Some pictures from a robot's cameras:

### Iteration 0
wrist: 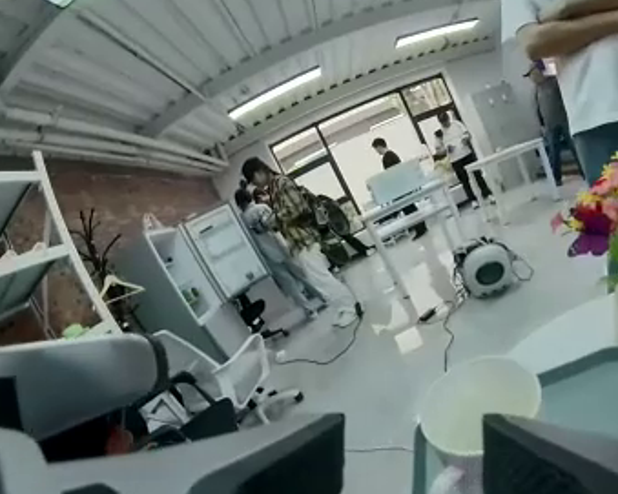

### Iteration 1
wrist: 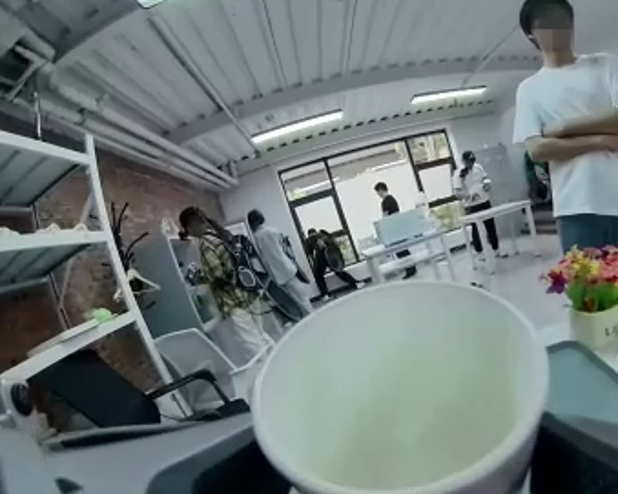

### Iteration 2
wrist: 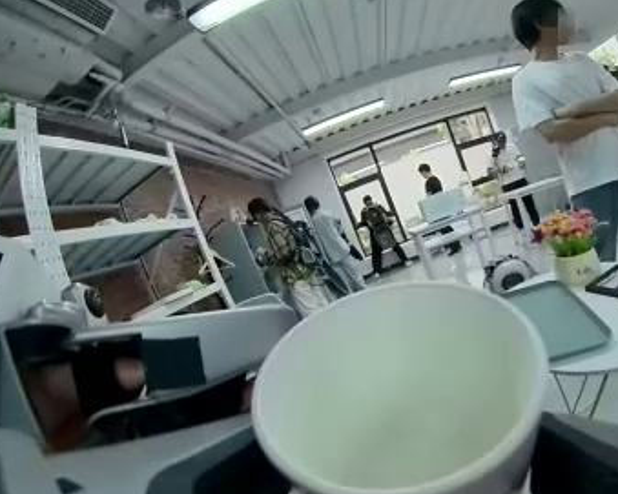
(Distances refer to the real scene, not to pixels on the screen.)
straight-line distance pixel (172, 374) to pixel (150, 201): 2.86 m.
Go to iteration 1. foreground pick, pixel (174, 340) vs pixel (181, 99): Pixel (174, 340).
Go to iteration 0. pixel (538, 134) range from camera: 3.54 m.
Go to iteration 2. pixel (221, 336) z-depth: 0.12 m.
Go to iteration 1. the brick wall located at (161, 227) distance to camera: 2.51 m.
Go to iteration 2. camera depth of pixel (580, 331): 0.32 m.
